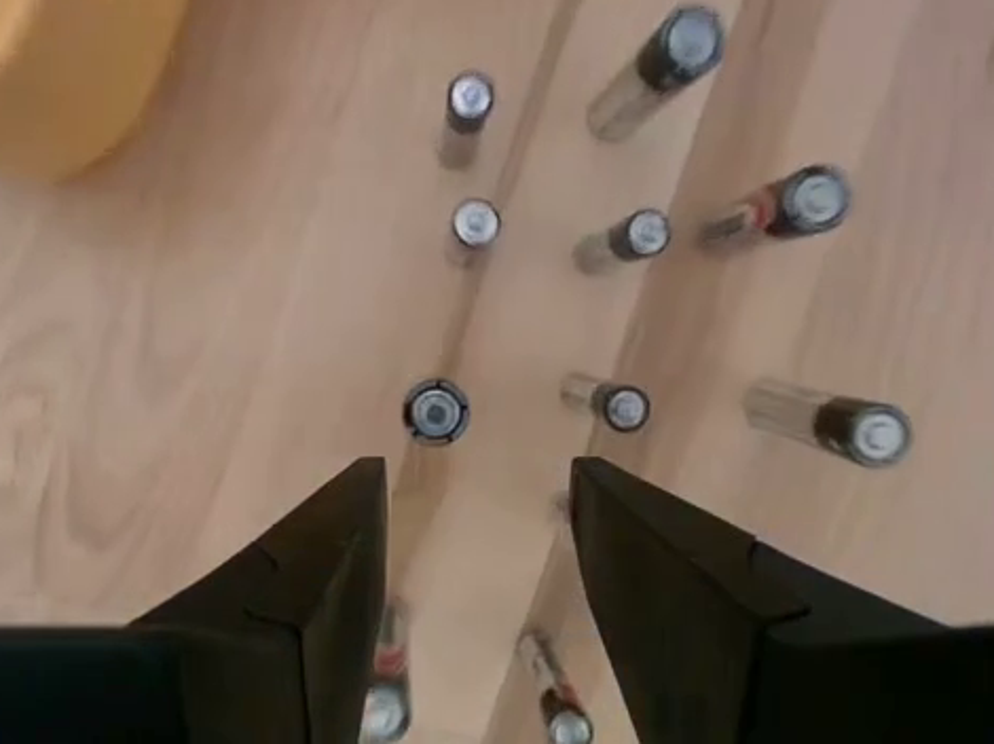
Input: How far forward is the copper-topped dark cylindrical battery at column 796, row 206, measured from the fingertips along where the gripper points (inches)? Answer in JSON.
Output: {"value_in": 1.8}
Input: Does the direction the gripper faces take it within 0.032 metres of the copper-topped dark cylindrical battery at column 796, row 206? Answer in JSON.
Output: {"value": false}
